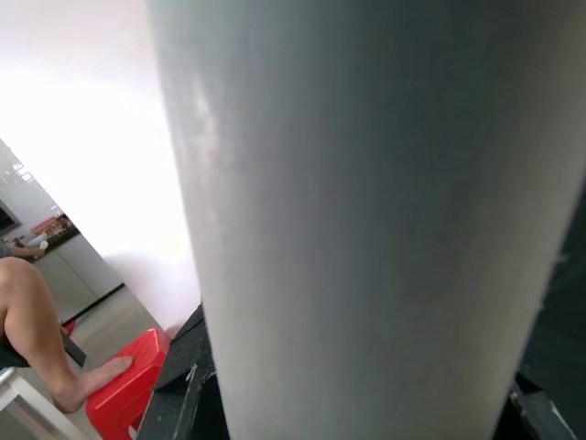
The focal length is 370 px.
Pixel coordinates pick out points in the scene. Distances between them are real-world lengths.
The vector from pixel (310, 332) to pixel (115, 401) has a length of 1199 millimeters.
The distance from the camera to pixel (397, 361) is 54 millimeters.
Between pixel (340, 221) and pixel (115, 401), the greater distance from the camera belongs to pixel (115, 401).
A string stretched from pixel (206, 401) to pixel (397, 361) would measure 34 millimeters.
Seen from the camera, pixel (310, 332) lies at a depth of 52 millimeters.
The estimated depth of pixel (206, 401) from the camera is 64 millimeters.
